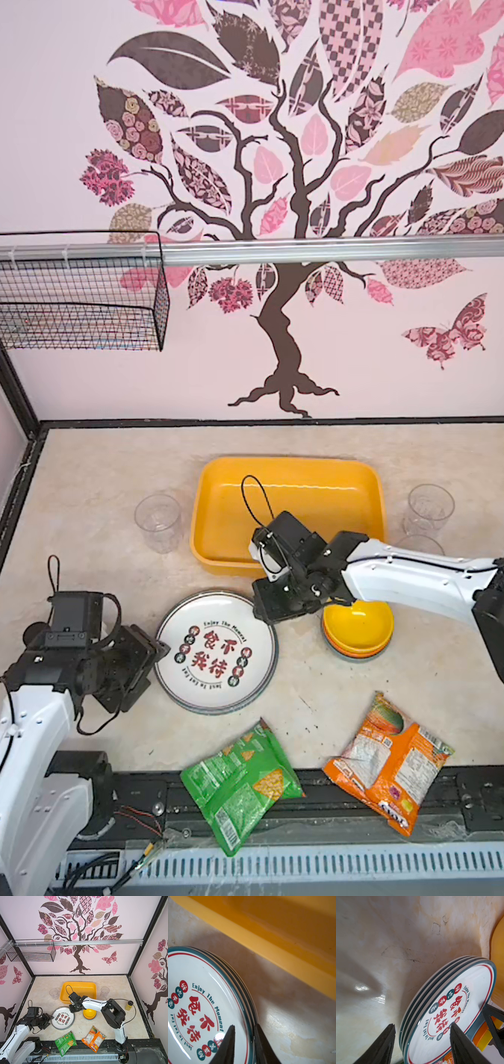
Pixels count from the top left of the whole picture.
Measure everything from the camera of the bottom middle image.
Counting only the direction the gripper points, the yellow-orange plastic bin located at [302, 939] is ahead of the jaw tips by 0.042 m.
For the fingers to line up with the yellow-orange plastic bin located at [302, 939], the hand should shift 0.063 m right.
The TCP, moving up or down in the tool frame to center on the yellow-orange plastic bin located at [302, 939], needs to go 0.075 m up.
